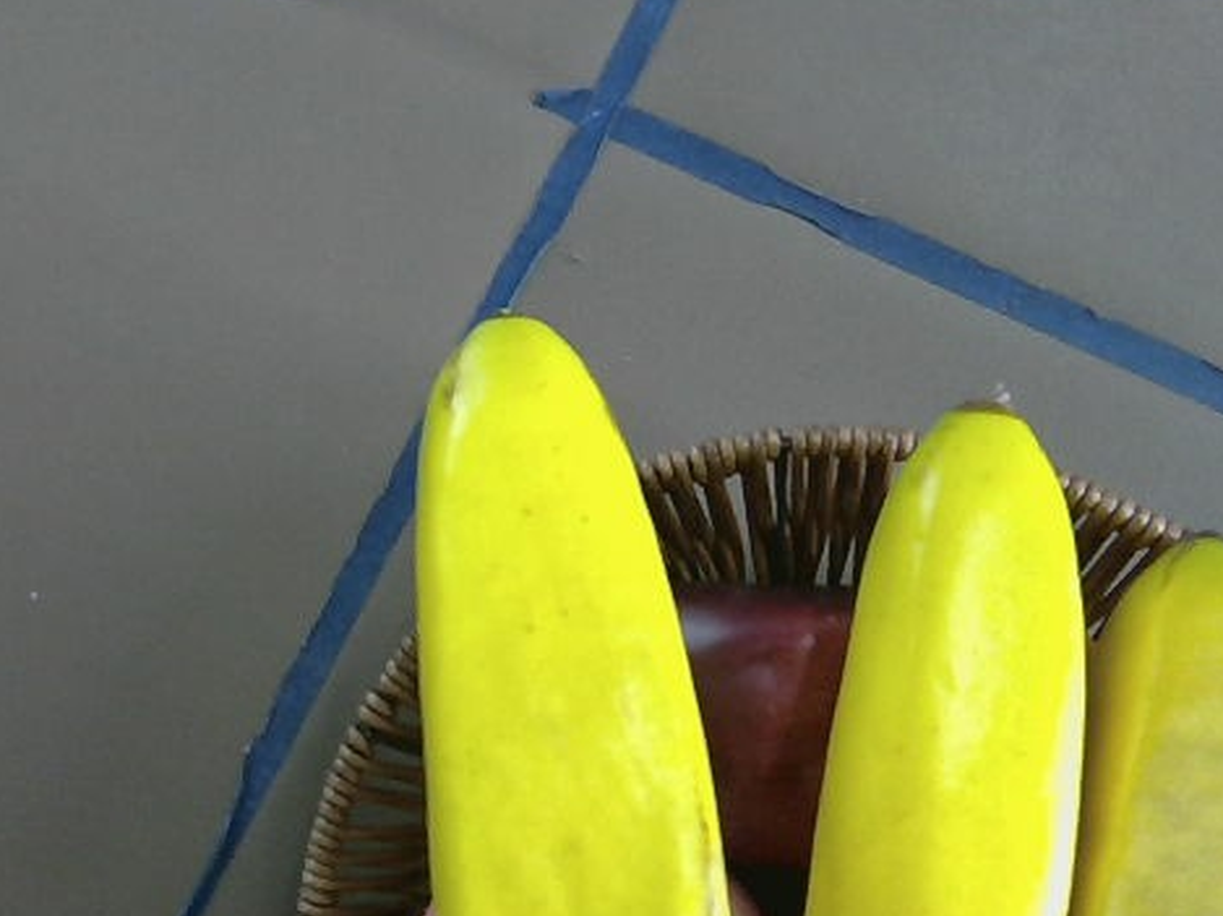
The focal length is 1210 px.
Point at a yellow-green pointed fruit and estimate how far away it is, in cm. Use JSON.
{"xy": [580, 888], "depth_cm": 12.4}
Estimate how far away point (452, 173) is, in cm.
32.0
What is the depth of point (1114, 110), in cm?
29.8
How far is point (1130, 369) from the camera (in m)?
0.294
